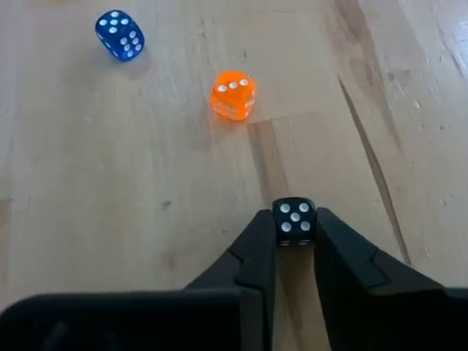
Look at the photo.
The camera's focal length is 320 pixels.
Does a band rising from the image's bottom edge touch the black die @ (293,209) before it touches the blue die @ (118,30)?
yes
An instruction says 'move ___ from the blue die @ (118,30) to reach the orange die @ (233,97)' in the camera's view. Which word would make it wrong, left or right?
left
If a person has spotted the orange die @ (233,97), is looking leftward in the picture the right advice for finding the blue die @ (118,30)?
yes
